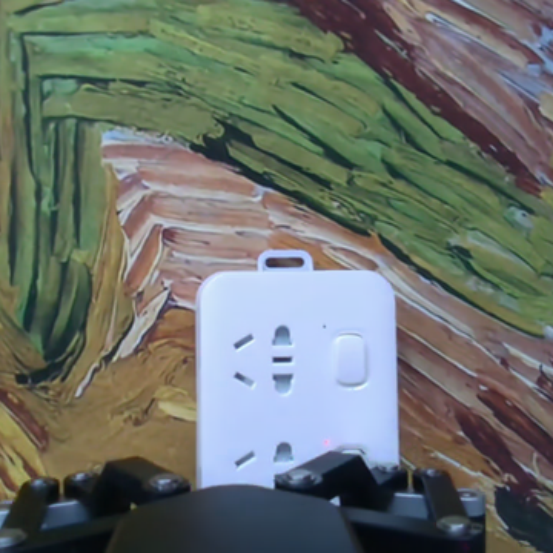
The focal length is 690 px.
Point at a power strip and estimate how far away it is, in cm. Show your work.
Location: (295, 329)
Edge pixels: (198, 368), (395, 368)
Size in pixels = 395 - 198 = 197 px
Physical size: about 7.1 cm
Distance = focal length * physical size / size in pixels = 690 * 7.1 / 197 = 24.9 cm
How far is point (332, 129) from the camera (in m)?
0.281
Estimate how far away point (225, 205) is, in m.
0.275
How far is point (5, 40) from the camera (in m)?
0.265
